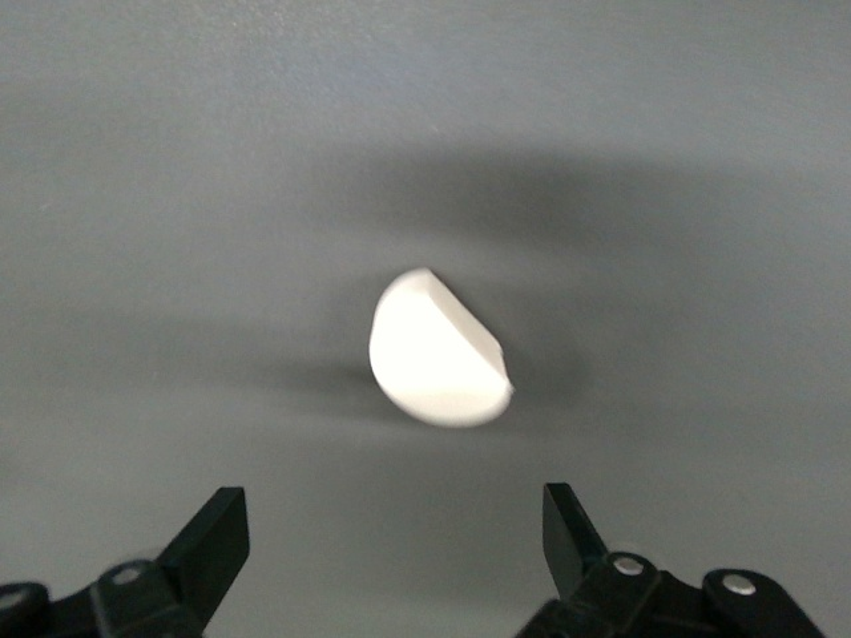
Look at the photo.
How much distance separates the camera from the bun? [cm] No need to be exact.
Around 20 centimetres
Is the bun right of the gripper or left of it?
Right
